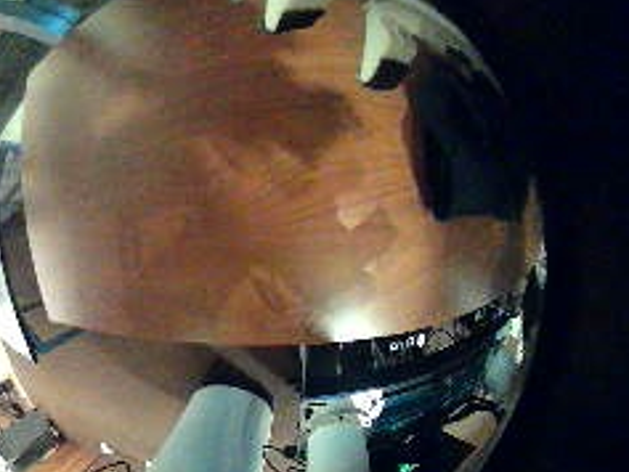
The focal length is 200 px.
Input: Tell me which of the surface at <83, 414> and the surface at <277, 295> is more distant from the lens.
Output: surface at <83, 414>
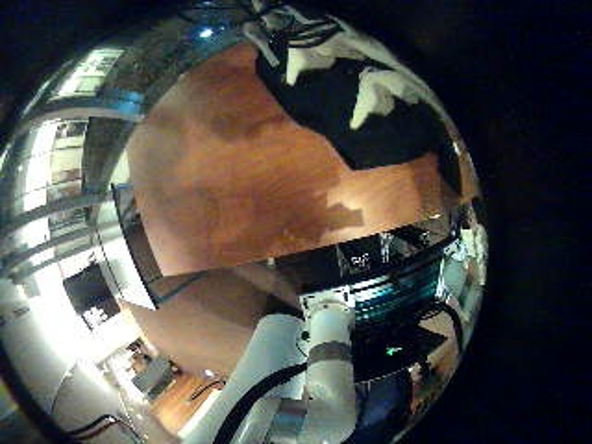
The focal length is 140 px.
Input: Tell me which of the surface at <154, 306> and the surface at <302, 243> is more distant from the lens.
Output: surface at <154, 306>
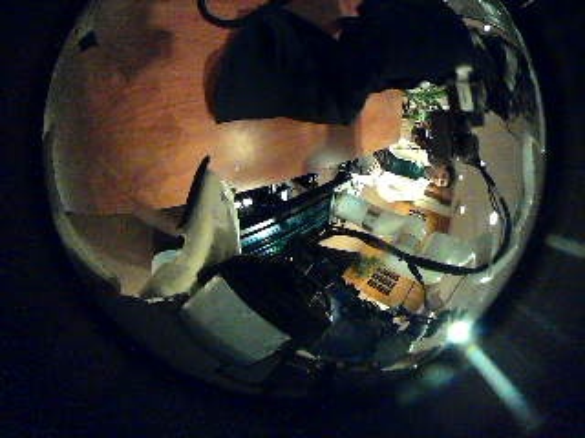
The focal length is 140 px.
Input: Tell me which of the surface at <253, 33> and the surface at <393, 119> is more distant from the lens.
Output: surface at <393, 119>
